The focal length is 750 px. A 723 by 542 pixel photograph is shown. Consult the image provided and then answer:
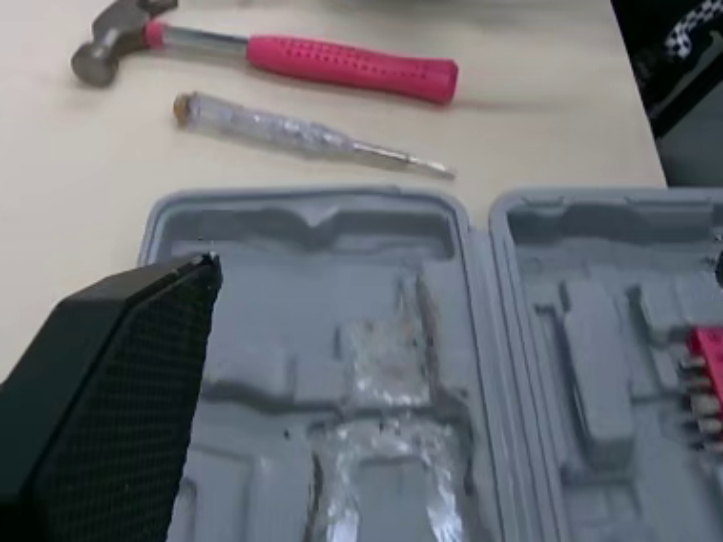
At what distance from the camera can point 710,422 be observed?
240mm

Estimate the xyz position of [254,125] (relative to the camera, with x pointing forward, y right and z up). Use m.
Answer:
(0.342, -0.048, 0.067)

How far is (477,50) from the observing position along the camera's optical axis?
1.227 ft

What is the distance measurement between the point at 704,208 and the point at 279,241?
6.64 inches

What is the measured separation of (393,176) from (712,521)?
0.180 meters

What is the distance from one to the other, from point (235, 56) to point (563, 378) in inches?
8.91

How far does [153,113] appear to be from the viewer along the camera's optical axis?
0.354 m

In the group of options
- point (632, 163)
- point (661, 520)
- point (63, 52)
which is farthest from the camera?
point (63, 52)

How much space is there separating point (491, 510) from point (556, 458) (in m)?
0.025

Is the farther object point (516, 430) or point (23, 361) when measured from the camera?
point (516, 430)

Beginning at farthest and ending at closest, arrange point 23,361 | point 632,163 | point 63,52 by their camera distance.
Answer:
point 63,52 → point 632,163 → point 23,361

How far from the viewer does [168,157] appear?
1.105 feet

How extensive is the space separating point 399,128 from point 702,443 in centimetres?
18.5

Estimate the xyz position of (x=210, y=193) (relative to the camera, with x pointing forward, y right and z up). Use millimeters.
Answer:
(298, -59, 31)

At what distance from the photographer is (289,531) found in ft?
0.754

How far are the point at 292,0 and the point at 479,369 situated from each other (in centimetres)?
24.5

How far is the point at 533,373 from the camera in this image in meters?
0.249

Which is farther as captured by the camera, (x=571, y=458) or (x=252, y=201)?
(x=252, y=201)

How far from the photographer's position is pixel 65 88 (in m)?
0.365

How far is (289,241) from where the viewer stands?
0.295 meters

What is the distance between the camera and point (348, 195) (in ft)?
0.981

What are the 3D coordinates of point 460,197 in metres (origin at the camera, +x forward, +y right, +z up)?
(0.319, 0.042, 0.032)
